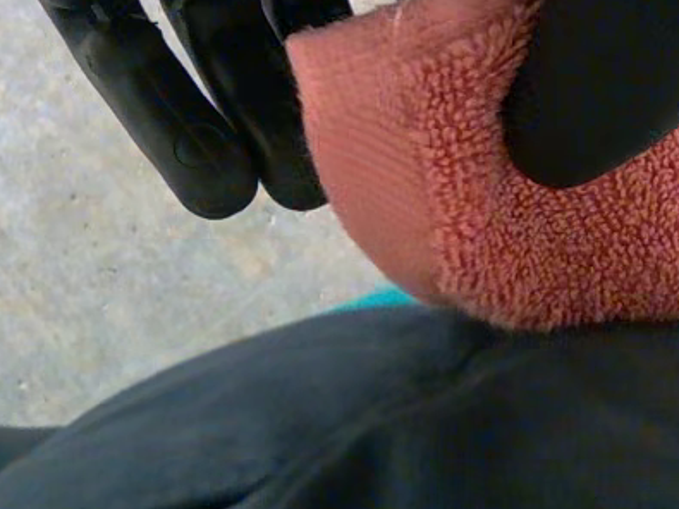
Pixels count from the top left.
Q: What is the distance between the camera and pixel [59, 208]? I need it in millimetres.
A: 521mm
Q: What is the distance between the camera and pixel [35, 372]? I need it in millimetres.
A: 538mm
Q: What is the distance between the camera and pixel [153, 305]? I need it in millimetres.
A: 539mm
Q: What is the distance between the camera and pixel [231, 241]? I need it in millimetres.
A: 540mm
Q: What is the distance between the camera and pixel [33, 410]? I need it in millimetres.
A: 542mm
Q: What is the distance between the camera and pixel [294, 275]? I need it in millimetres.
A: 548mm
